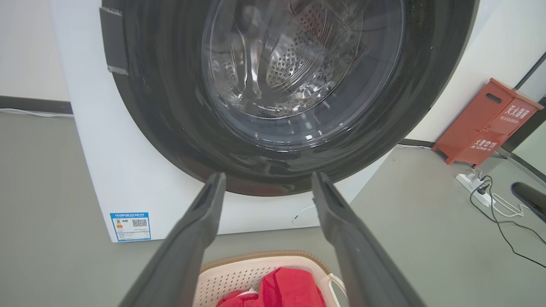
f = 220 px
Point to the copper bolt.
not in this picture
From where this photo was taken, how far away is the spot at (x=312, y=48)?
13.1 inches
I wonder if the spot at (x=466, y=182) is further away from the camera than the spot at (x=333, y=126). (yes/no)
yes
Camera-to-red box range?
42.4 inches
